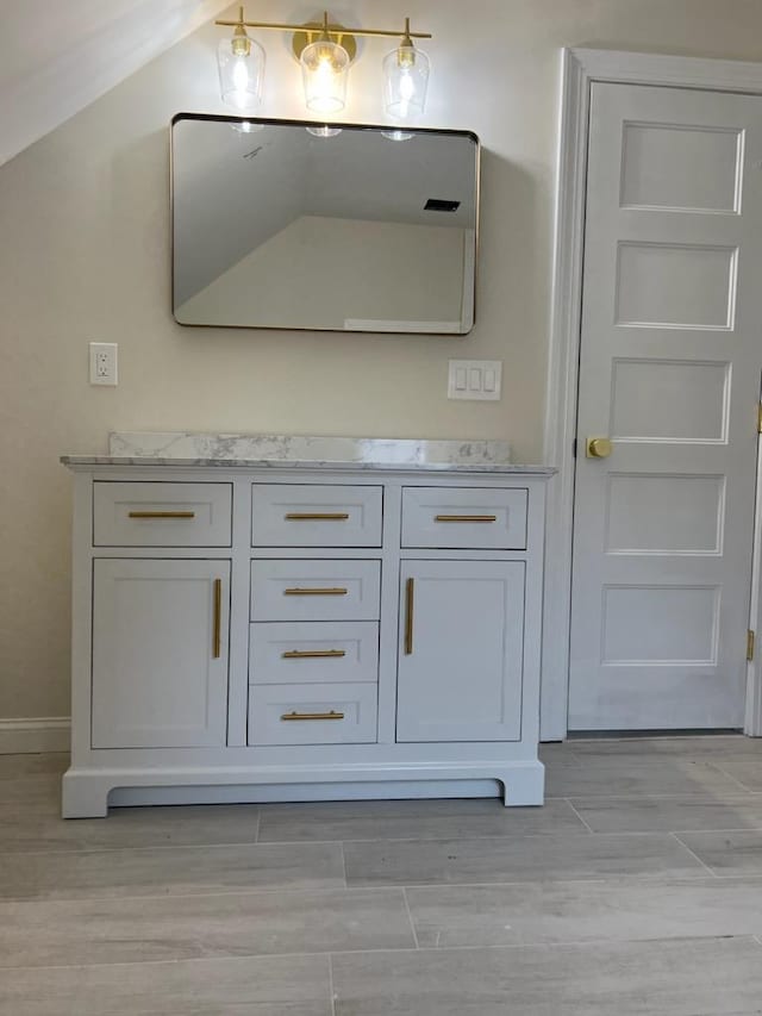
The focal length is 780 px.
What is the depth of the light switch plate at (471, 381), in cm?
229.9
